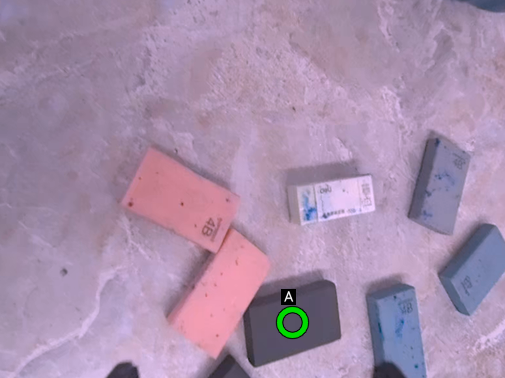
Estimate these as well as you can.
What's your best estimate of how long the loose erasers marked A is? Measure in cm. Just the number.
4.6
